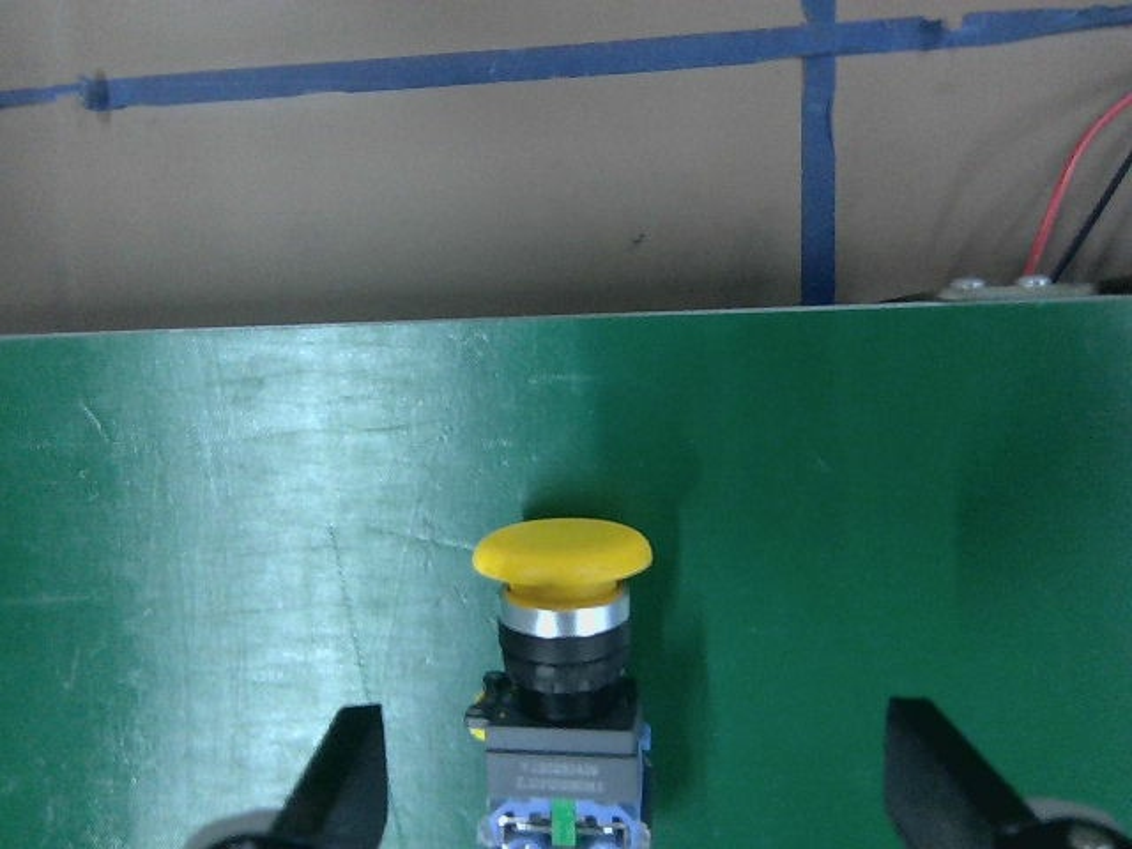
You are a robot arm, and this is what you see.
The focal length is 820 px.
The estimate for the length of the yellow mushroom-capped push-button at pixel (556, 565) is forty millimetres.
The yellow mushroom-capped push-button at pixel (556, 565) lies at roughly one hundred seventy-nine millimetres from the camera.
